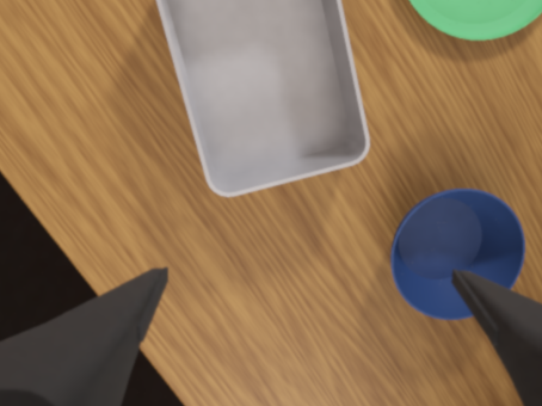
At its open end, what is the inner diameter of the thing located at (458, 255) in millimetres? 119
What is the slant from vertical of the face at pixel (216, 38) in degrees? 90
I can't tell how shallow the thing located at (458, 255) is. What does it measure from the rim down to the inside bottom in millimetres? 42
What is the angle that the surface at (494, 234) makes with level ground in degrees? 63
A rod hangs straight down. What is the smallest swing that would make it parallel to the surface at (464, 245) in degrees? 90
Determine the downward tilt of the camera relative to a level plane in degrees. 73
